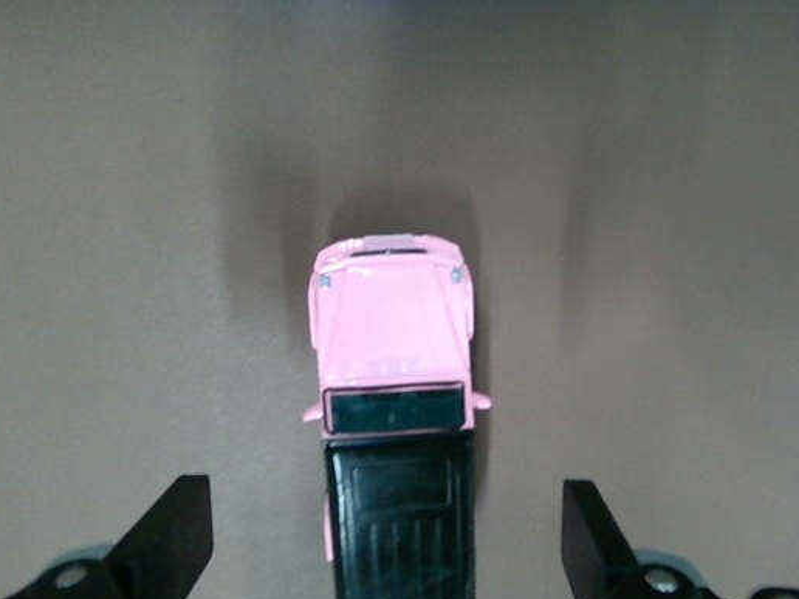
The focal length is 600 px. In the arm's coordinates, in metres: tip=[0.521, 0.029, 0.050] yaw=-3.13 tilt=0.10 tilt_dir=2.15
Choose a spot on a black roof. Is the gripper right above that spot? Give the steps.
Black roof: at (400, 542)
Where the gripper would land: (391, 492)
Offset right in the image ≈ 0.002 m
Offset up in the image ≈ -0.014 m
Image right, in the arm's axes = (cos(yaw), sin(yaw)) = (cos(-3.13), sin(-3.13)) = (-1.000, -0.012)
Image up, in the arm's axes = (-sin(yaw), cos(yaw)) = (0.012, -1.000)
Move = offset right × image right + offset up × image up = 0.002 × (-1.000, -0.012) + (-0.014) × (0.012, -1.000) = (-0.002, 0.014) m
New position = tip + move = (0.521, 0.029) + (-0.002, 0.014) = (0.519, 0.043) m
Length of the move = √((-0.002)² + 0.014²) = 0.014 m
Lined up (within 0.02 m)? 0.014 < 0.02, so yes
